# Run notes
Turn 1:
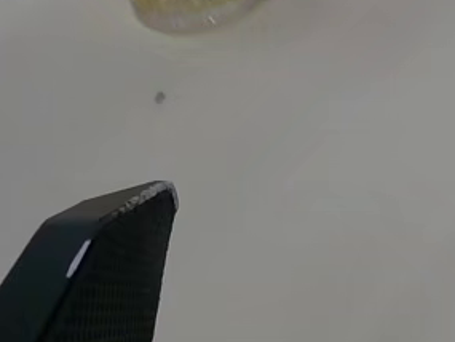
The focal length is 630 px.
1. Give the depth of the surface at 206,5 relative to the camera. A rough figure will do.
0.33 m
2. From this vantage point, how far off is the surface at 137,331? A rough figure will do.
0.09 m
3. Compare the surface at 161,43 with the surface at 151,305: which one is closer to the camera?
the surface at 151,305
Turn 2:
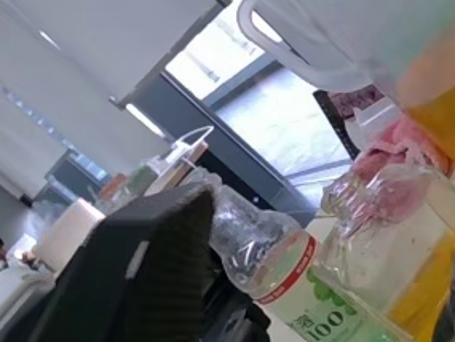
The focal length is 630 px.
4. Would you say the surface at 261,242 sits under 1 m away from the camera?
yes
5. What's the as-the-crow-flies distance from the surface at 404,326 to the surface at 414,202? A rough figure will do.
0.07 m
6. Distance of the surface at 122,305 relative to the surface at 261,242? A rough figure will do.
0.39 m
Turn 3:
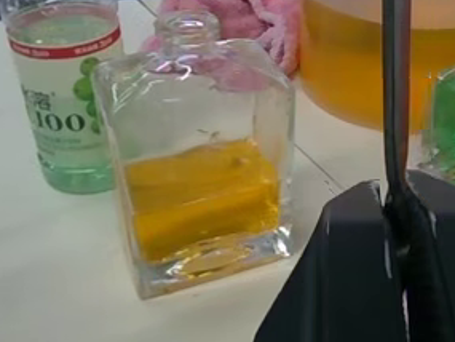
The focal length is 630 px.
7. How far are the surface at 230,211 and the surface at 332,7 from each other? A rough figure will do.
0.21 m
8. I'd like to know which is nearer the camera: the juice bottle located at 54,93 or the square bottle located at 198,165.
the square bottle
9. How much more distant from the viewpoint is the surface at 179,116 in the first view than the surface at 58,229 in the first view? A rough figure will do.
0.21 m
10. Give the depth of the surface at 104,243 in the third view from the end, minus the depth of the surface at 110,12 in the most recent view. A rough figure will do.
-0.31 m
